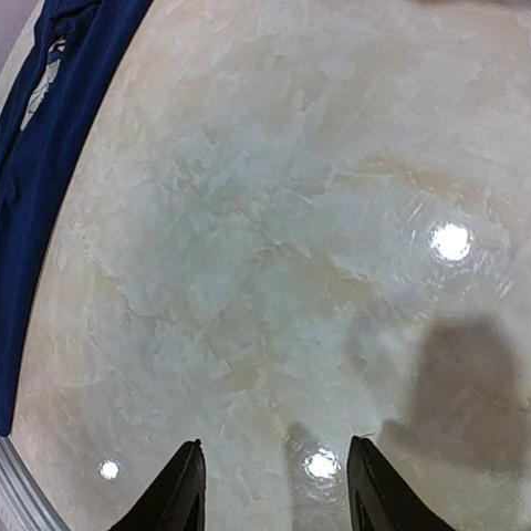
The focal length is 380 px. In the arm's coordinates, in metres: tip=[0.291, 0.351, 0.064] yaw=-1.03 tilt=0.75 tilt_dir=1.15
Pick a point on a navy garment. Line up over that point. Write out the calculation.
Navy garment: pixel (82, 35)
Going straight down, the gripper lands at: (341, 413)
Error right in the image ~ -0.204 m
Error up in the image ~ 0.282 m
Image right, in the arm's axes = (cos(yaw), sin(yaw)) = (cos(-1.03), sin(-1.03)) = (0.515, -0.857)
Image up, in the arm's axes = (-sin(yaw), cos(yaw)) = (0.857, 0.515)
Move = error right * image right + error up * image up = -0.204 * (0.515, -0.857) + 0.282 * (0.857, 0.515) = (0.137, 0.320) m
Target = tip + move = (0.291, 0.351) + (0.137, 0.320) = (0.428, 0.671) m
Length of the move = sqrt(0.137**2 + 0.320**2) = 0.348 m
Already lined up (within 0.02 m)? 0.348 >= 0.02, so no
